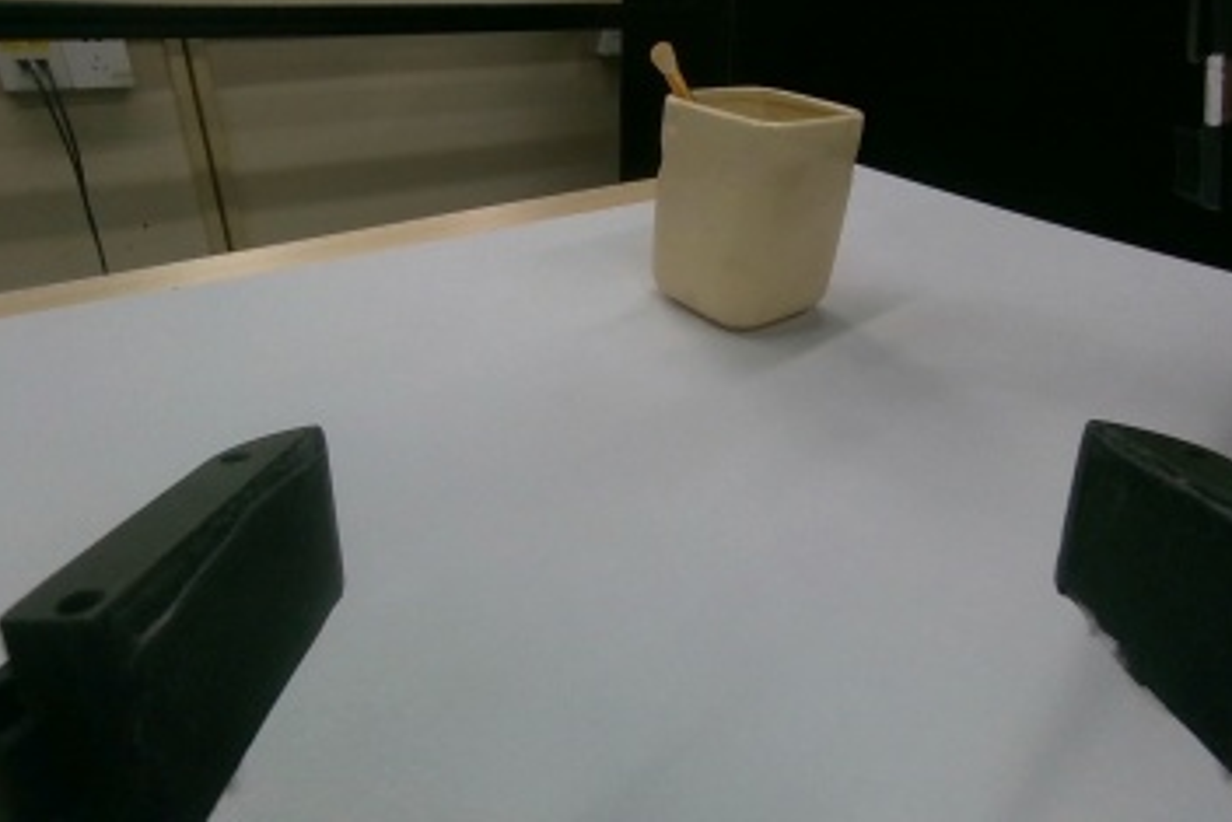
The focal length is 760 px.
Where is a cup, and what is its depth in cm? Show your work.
Location: (757, 201)
Edges: (656, 190), (842, 224)
Apparent span = √((842 − 656)² + (224 − 190)²) = 189 px
True span ≈ 10.0 cm
Depth = focal length × true span / apparent span = 760 × 10.0 / 189 = 40.2 cm
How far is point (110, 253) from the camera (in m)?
1.305
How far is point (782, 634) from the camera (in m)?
0.234
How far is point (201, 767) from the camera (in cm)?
6.3
